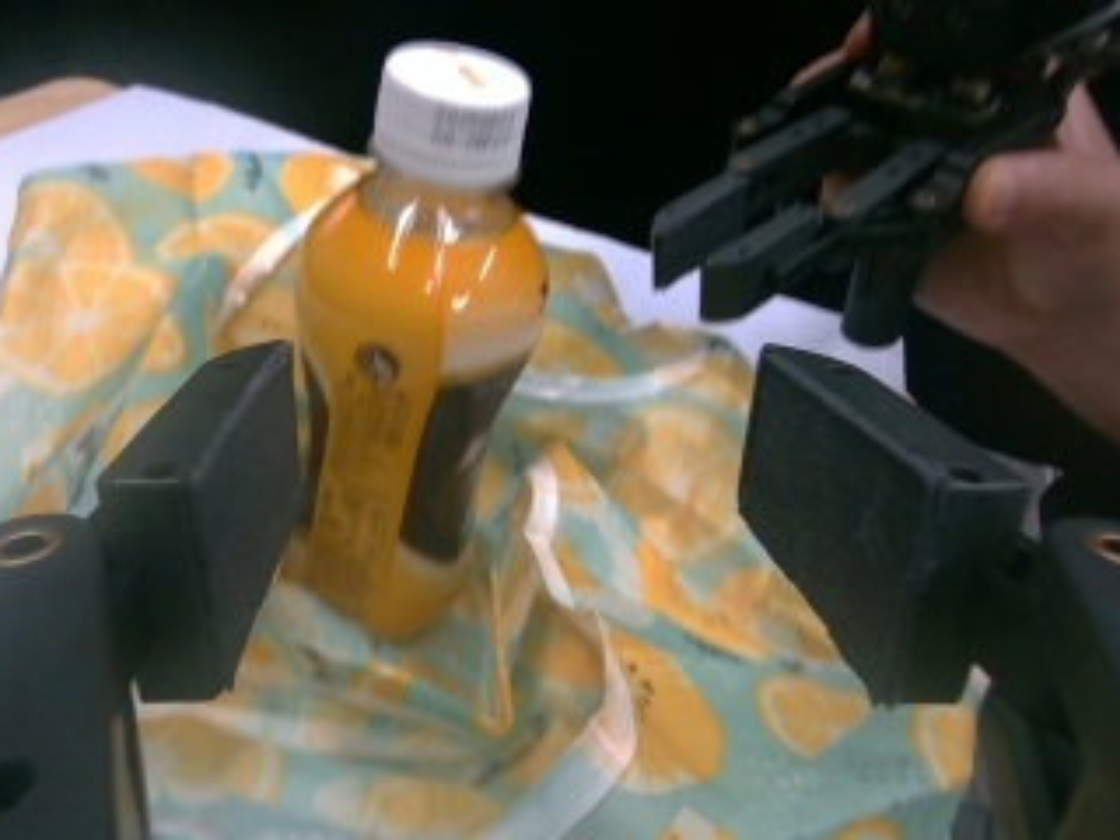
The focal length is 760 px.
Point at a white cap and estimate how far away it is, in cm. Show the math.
Position in the image: (453, 89)
Edge pixels: (380, 103), (522, 126)
Size in the image = √((522 − 380)² + (126 − 103)²) = 144 px
Real size ≈ 2.8 cm
Depth = focal length × real size ÷ size in the image = 760 × 2.8 ÷ 144 = 14.8 cm
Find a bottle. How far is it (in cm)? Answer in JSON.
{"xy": [425, 281], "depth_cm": 15.8}
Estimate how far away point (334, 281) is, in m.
0.16
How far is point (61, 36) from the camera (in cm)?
129.5
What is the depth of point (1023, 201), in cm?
22.3
